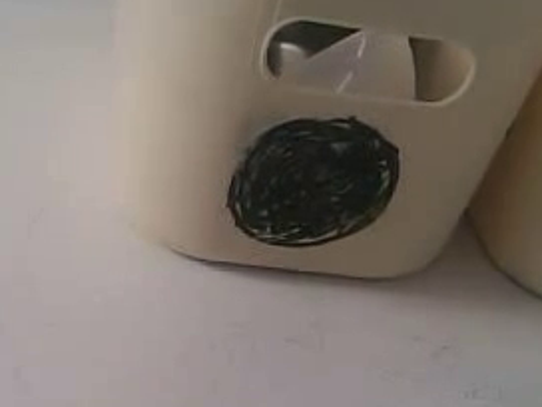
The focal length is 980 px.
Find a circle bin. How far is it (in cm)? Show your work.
Pixel: (190, 110)
Endpoints: (124, 83), (533, 83)
Size in the image = 533 − 124 = 409 px
True size ≈ 15.5 cm
Depth = focal length × true size ÷ size in the image = 980 × 15.5 ÷ 409 = 37.1 cm
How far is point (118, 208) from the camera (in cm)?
45.0
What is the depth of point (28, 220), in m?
0.43
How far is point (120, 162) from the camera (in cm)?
42.9
